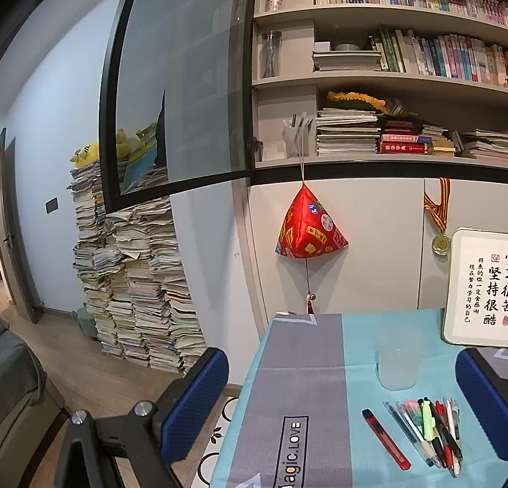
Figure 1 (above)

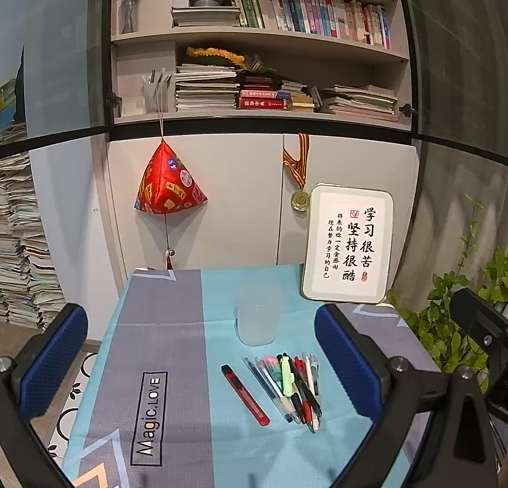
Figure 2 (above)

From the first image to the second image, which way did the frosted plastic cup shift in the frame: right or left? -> left
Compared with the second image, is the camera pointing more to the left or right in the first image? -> left
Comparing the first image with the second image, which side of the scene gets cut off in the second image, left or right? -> left
